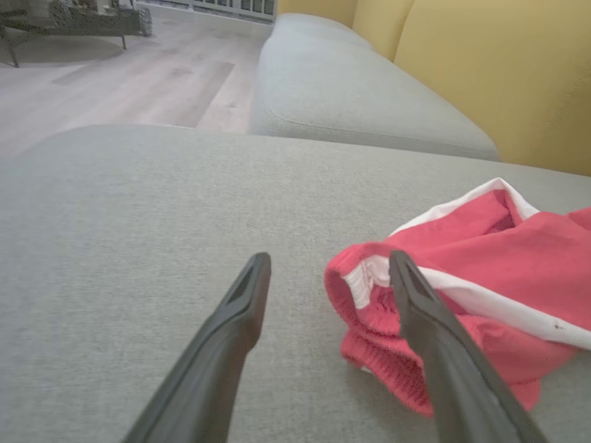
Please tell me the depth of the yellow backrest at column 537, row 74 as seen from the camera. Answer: That's 0.578m.
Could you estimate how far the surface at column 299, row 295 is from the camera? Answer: Its depth is about 0.194m.
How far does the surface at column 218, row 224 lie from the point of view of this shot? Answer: Looks like 0.239m.
